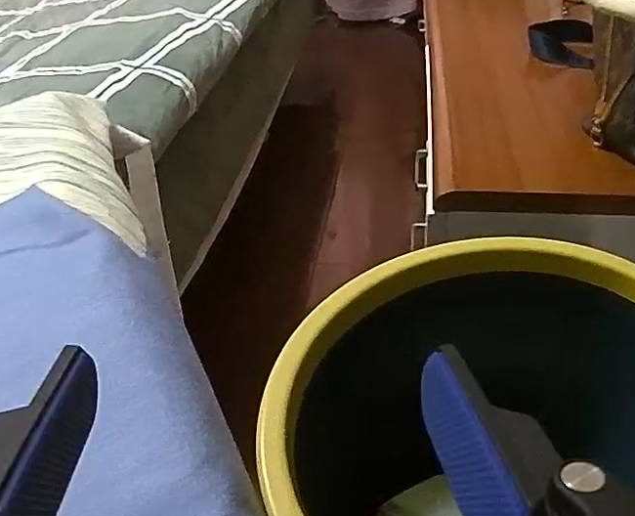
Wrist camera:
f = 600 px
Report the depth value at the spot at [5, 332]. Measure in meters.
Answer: The spot at [5, 332] sits about 0.224 m away.
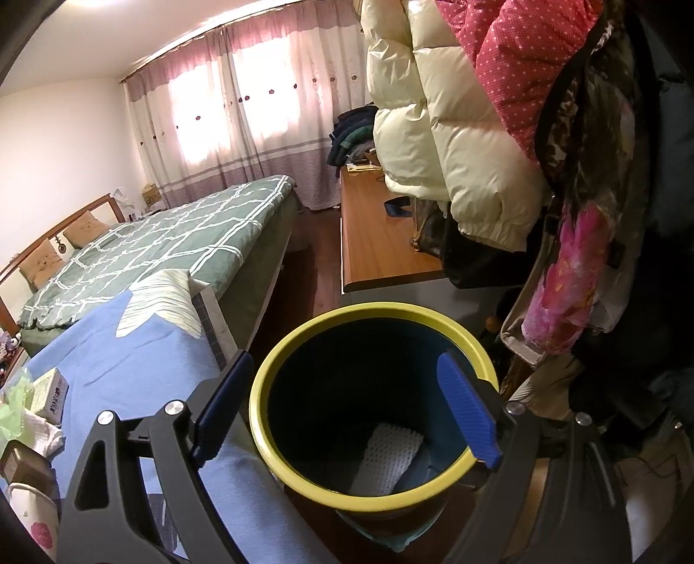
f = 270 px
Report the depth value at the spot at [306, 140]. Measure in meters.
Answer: The spot at [306, 140] sits about 2.490 m away.
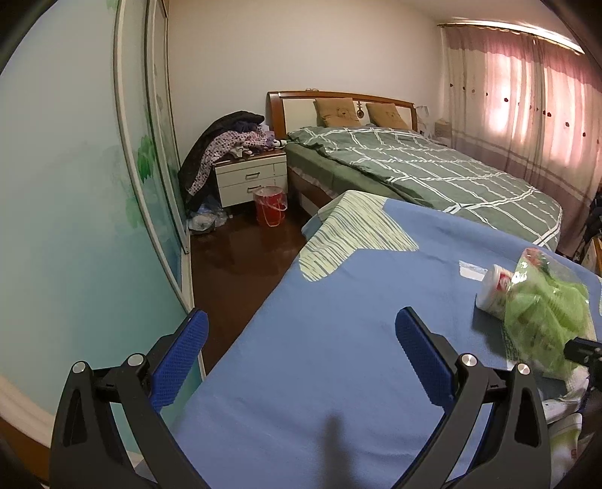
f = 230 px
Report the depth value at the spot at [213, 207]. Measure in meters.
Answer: The spot at [213, 207] sits about 1.795 m away.
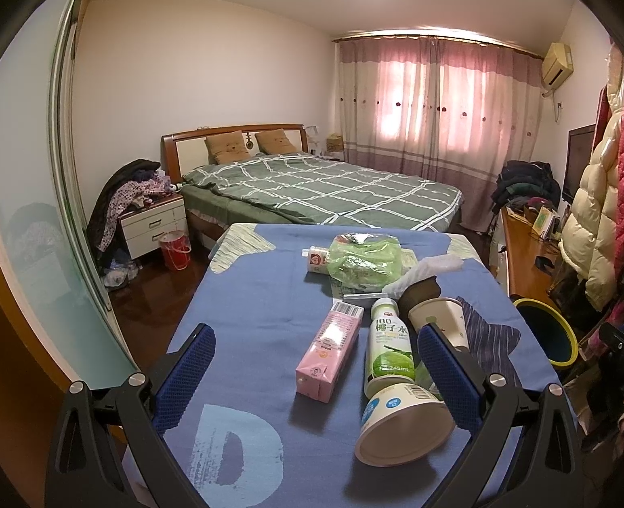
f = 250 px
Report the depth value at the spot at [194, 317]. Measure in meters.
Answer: The spot at [194, 317] sits about 0.350 m away.
